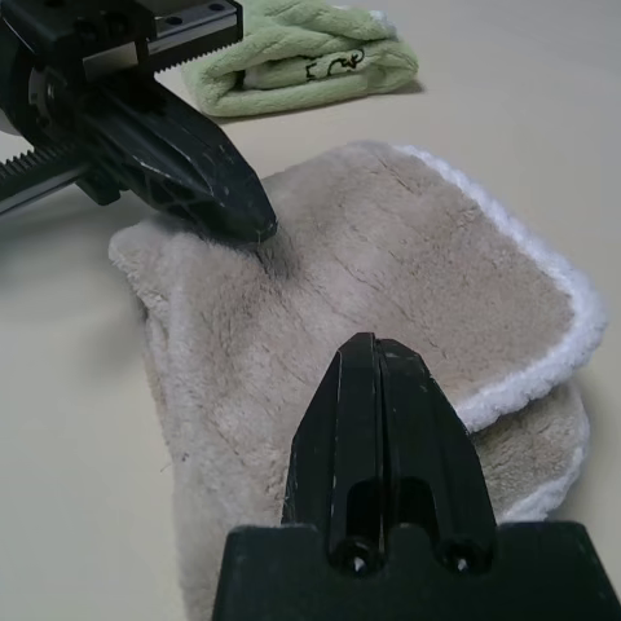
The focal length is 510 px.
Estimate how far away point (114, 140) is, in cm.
16.9
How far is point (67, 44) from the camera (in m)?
0.159
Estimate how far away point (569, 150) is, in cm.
34.3
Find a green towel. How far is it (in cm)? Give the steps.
Location: (307, 52)
Edges: (188, 65), (397, 39)
Apparent size = √((397 − 188)² + (65 − 39)²) = 211 px
Real size ≈ 16.1 cm
Depth = focal length × real size / apparent size = 510 × 16.1 / 211 = 38.9 cm
